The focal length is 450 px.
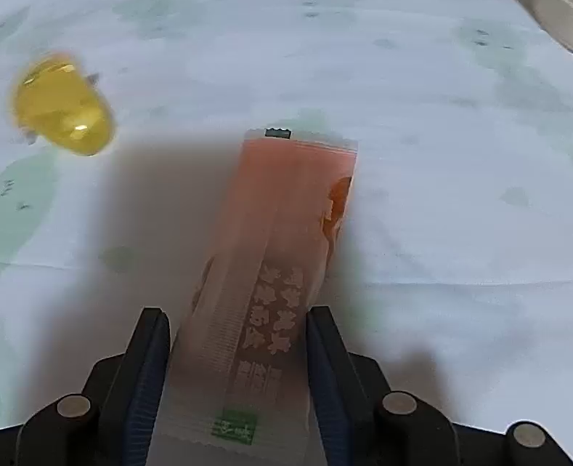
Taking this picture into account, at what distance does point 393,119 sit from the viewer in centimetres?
18.6

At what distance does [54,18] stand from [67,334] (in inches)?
9.95

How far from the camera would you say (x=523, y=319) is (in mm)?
130

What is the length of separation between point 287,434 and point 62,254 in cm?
10.2

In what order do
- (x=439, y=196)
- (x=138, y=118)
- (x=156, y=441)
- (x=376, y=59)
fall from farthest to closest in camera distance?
(x=376, y=59) → (x=138, y=118) → (x=439, y=196) → (x=156, y=441)

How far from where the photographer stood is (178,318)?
134mm

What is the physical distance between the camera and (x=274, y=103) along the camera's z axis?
194 mm

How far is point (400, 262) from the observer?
0.145 meters

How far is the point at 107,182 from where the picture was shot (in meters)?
0.170

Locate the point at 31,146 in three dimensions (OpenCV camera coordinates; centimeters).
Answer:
(-12.1, -4.1, 18.6)

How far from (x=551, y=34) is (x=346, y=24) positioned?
0.144 m

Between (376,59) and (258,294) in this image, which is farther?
(376,59)

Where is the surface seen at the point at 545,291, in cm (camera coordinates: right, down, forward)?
(9.0, 2.1, 13.5)

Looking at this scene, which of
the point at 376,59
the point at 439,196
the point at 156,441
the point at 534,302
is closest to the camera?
the point at 156,441

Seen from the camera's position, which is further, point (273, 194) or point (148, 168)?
point (148, 168)

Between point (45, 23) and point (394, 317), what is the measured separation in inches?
11.82

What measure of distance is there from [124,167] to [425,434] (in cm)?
15.1

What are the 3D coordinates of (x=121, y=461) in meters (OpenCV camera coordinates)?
(-0.027, 0.040, 0.065)

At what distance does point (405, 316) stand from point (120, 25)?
24.2 cm

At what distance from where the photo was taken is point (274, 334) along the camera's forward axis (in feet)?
0.399

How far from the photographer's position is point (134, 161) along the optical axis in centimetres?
17.6

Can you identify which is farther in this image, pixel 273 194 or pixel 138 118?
pixel 138 118

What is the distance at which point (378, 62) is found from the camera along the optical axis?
0.695ft
